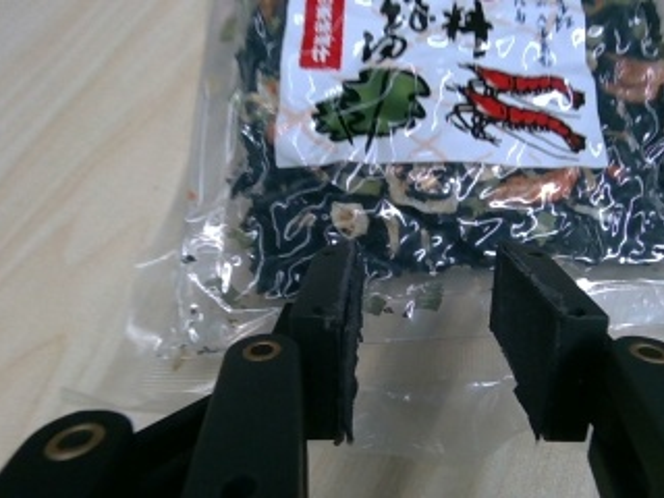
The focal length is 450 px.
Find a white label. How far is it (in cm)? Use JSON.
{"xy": [438, 79], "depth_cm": 14.4}
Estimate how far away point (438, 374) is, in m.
0.13
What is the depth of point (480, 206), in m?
0.13
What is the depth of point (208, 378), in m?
0.13
